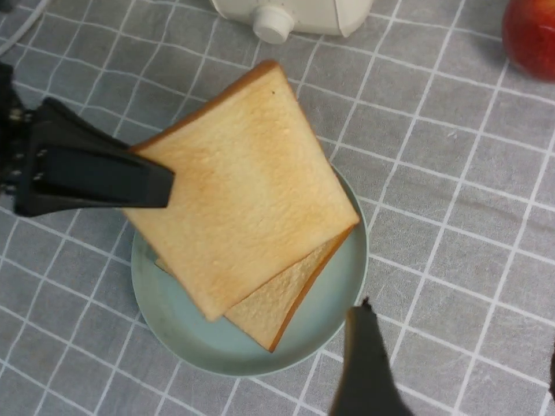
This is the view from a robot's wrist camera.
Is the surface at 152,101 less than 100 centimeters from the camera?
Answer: Yes
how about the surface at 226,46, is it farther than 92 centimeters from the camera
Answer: No
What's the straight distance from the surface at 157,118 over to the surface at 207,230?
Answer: The distance is about 17.8 centimeters.
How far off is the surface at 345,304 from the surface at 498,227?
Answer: Approximately 12.1 centimeters.
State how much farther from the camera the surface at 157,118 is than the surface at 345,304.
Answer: By about 8.7 centimeters.
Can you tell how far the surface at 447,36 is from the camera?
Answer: Approximately 42.9 centimeters.
